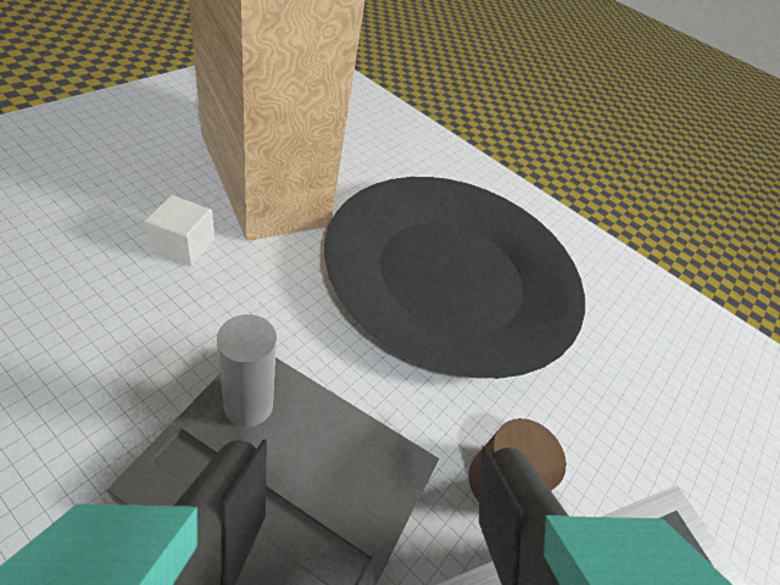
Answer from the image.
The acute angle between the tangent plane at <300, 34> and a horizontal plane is 90°.
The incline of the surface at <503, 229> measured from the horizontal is 20°.
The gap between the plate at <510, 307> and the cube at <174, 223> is 71 mm.
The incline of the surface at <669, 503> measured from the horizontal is 1°.
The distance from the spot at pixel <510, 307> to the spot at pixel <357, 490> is 165 mm.
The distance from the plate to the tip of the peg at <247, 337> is 59 mm.
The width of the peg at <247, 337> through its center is 23 mm.
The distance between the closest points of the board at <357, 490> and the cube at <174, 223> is 74 mm.
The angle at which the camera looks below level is 48°.
